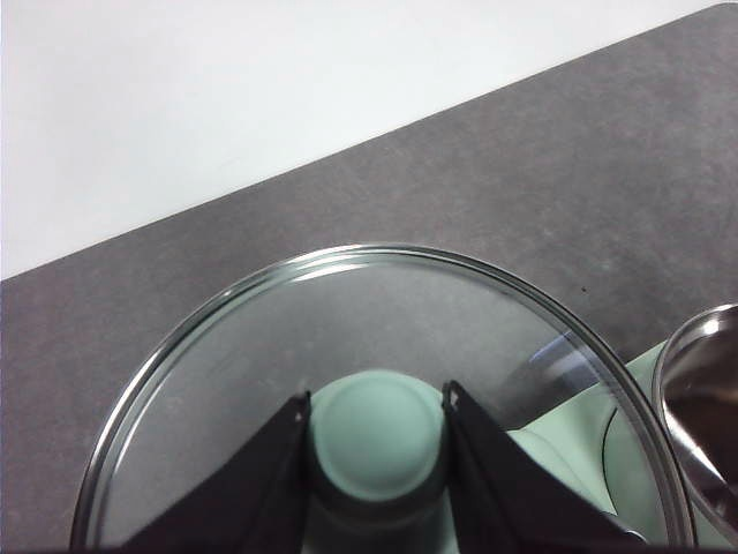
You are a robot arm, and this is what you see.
- Checking: how far is the point at (233,421) from my camera right now?
- 15.3 cm
- Checking: how far is the point at (446,513) from my camera right now?
- 10.6 cm
- Checking: how far is the point at (218,241) from my camera right now?
- 52.9 cm
- Checking: how far is the point at (173,49) from my camera right now?
- 42.6 cm
- Checking: how far is the point at (138,188) from my camera right now?
- 50.3 cm
- Checking: how far is the point at (679,345) from my camera right now?
- 28.9 cm
- Where along the depth axis is the point at (361,239), counting from the camera?
- 52.9 cm
- How far do you reckon the point at (679,345) is from the point at (218,241)?
- 41.2 cm
